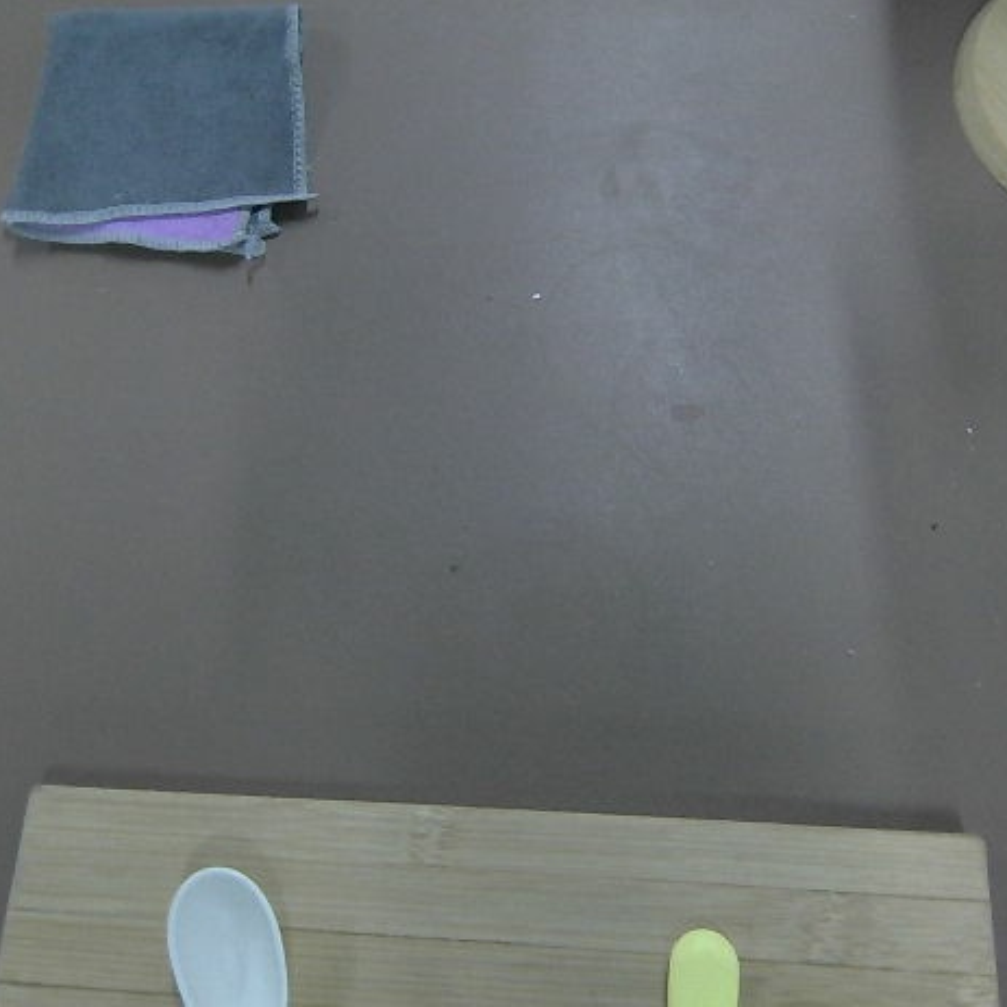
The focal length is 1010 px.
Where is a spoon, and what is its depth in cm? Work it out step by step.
Position in the image: (222, 929)
Edge pixels: (168, 937), (279, 937)
Apparent size = 279 − 168 = 111 px
Actual size ≈ 3.5 cm
Distance = focal length × actual size / apparent size = 1010 × 3.5 / 111 = 31.8 cm
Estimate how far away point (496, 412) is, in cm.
41.1
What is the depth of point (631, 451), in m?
0.403
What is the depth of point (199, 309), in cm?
43.4
